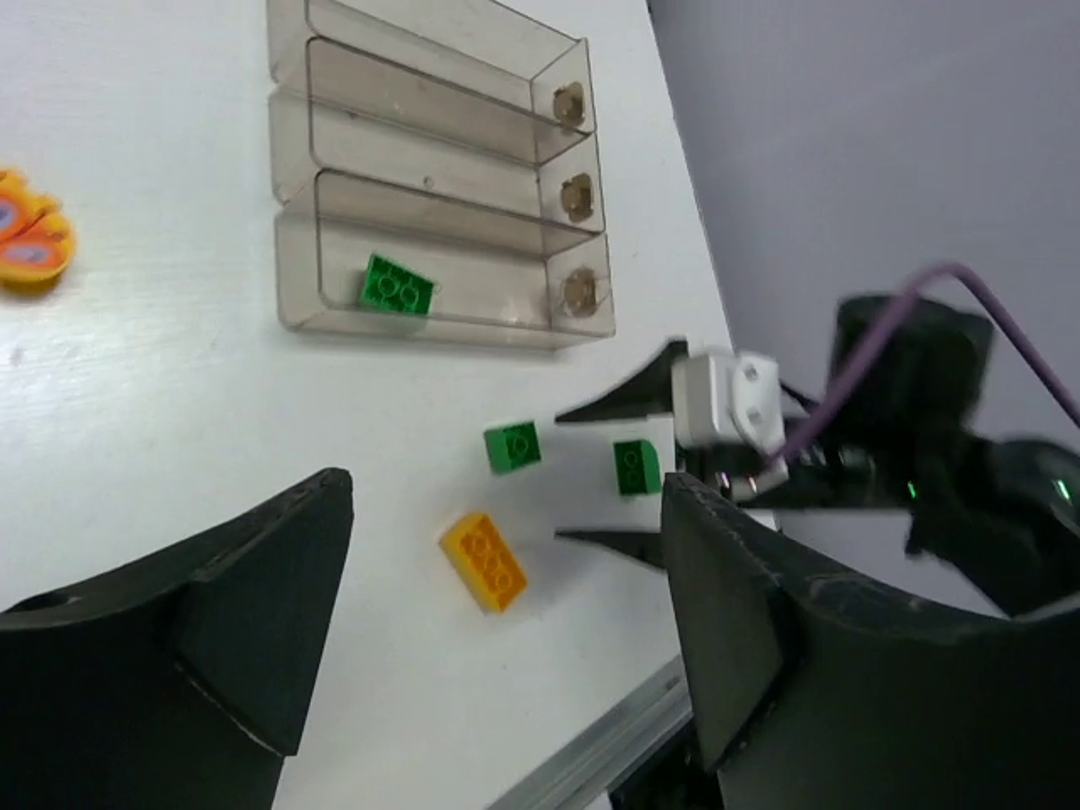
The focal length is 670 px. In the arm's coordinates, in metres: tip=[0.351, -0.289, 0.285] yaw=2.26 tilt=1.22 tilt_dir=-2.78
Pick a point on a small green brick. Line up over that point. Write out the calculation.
Small green brick: pixel (635, 456)
Going straight down, the gripper lands at: (178, 520)
Gap right in the picture ≈ 0.335 m
Gap up in the picture ≈ 0.064 m
Picture right, in the arm's axes = (cos(yaw), sin(yaw)) = (cos(2.26), sin(2.26)) = (-0.636, 0.772)
Picture up, in the arm's axes = (-sin(yaw), cos(yaw)) = (-0.772, -0.636)
Move = gap right * picture right + gap up * picture up = 0.335 * (-0.636, 0.772) + 0.064 * (-0.772, -0.636) = (-0.262, 0.218) m
New position = tip + move = (0.351, -0.289) + (-0.262, 0.218) = (0.089, -0.071) m
Length of the move = sqrt((-0.262)^2 + 0.218^2) = 0.341 m
Lined up already (within 0.02 m)? 0.341 >= 0.02, so no
